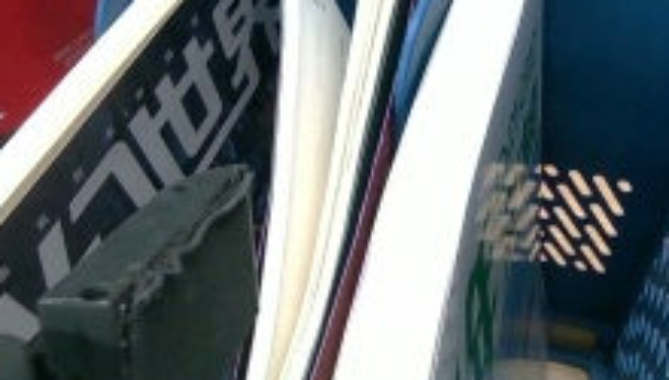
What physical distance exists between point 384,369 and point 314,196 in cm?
4.2

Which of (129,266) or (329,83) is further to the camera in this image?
(329,83)

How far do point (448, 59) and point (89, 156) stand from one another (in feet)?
0.29

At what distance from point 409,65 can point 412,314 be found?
59mm

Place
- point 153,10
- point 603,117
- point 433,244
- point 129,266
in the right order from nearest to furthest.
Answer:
point 129,266, point 433,244, point 153,10, point 603,117

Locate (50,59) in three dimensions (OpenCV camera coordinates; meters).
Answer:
(-0.098, -0.047, 0.249)

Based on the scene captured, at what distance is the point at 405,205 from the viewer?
0.13m

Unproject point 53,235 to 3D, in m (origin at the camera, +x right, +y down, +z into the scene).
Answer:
(-0.062, 0.010, 0.162)

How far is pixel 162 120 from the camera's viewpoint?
189 millimetres

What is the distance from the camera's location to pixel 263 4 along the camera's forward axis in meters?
0.23

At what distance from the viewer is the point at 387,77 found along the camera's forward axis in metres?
0.16

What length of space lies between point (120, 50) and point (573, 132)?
172 mm

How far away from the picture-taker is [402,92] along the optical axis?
0.494 feet

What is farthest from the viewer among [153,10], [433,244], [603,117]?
[603,117]

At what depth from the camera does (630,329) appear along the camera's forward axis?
307mm

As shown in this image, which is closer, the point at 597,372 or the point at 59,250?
the point at 59,250

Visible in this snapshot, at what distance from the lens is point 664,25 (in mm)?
198

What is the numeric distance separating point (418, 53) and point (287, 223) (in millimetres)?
50

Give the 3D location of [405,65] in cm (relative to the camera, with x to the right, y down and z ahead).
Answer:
(1.6, -2.8, 14.8)

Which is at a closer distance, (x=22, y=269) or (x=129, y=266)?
(x=129, y=266)

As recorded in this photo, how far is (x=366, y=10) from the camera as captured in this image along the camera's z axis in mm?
168

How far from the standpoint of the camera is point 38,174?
0.15 m

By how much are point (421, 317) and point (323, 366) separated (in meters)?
0.02
